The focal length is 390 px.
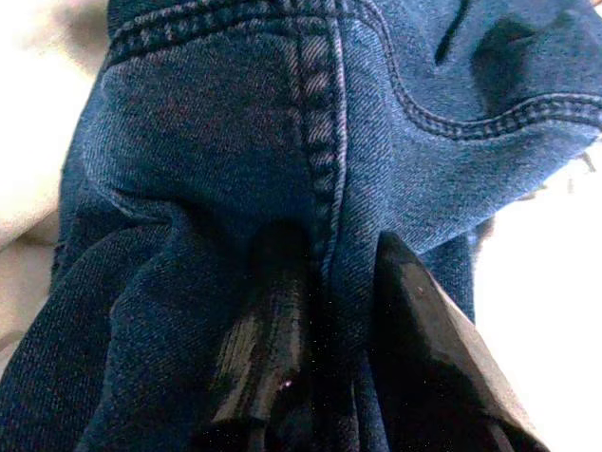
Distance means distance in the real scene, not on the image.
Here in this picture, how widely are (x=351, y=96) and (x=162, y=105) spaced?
40 millimetres

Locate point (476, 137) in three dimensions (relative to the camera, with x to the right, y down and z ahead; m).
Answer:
(0.048, -0.024, 0.105)

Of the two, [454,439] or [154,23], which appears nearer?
[454,439]

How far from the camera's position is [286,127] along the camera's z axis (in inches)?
2.94

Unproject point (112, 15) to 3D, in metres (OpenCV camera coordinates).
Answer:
(-0.039, -0.044, 0.080)

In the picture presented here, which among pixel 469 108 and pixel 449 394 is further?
pixel 469 108

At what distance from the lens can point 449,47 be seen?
0.113 metres

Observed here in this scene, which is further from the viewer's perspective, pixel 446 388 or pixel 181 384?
pixel 181 384

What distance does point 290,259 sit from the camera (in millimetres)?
72

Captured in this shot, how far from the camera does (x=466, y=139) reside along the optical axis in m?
0.105

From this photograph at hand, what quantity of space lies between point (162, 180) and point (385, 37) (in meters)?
0.058

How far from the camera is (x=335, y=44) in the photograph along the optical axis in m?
0.069

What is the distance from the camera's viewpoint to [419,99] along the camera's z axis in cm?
10.4

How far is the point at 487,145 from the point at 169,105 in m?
0.083

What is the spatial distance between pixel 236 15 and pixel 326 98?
0.92 inches

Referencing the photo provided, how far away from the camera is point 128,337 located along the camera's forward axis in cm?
7.7

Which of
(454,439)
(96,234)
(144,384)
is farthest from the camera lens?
(96,234)

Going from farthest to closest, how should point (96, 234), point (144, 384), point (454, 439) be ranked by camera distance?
point (96, 234) → point (144, 384) → point (454, 439)

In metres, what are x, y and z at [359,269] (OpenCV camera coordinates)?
(0.011, 0.008, 0.072)

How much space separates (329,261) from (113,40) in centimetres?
6.4

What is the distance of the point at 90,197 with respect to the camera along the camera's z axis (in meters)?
0.102

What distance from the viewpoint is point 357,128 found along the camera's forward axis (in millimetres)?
72

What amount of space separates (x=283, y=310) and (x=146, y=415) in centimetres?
3.5
